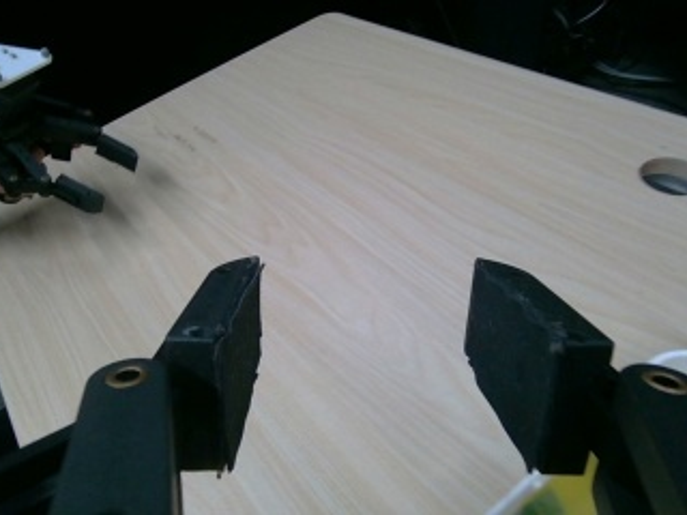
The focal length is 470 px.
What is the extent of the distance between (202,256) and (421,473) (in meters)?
0.26

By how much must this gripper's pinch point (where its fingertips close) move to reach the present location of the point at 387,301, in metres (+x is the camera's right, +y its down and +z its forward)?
(0.030, 0.027, 0.241)

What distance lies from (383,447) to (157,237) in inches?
11.37

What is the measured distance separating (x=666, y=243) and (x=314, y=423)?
0.29 meters

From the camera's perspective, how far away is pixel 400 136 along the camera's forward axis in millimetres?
488

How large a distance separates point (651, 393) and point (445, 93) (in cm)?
51.1

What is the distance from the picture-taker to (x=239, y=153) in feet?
1.68

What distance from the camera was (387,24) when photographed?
4.877 ft

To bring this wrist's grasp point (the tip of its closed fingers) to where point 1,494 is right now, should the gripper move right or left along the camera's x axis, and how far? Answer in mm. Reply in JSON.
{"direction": "left", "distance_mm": 47}

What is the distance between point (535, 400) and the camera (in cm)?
7.6

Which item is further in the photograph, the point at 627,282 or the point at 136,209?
the point at 136,209

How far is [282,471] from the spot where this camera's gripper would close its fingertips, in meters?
0.21

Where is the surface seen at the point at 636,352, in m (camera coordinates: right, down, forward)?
(0.185, 0.060, 0.303)

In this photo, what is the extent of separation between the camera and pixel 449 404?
0.975ft

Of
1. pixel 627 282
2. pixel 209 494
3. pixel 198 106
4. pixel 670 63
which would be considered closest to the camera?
pixel 209 494

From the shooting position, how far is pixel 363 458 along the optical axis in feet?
0.92

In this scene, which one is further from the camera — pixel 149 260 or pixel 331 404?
pixel 149 260

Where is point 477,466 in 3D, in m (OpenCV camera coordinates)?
(0.077, 0.120, 0.271)

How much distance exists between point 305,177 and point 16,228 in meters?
0.32

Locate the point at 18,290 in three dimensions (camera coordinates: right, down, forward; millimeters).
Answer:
(-304, 31, 418)

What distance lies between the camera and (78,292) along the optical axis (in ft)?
1.33

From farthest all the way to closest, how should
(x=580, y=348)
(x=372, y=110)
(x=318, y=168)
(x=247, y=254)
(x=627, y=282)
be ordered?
(x=372, y=110)
(x=318, y=168)
(x=247, y=254)
(x=627, y=282)
(x=580, y=348)

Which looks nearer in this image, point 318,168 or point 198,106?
point 318,168

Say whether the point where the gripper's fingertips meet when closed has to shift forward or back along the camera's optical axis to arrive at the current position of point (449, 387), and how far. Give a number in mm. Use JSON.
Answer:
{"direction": "forward", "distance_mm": 192}

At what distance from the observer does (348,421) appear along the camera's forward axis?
298 mm

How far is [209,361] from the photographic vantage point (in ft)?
0.23

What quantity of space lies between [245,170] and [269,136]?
61 millimetres
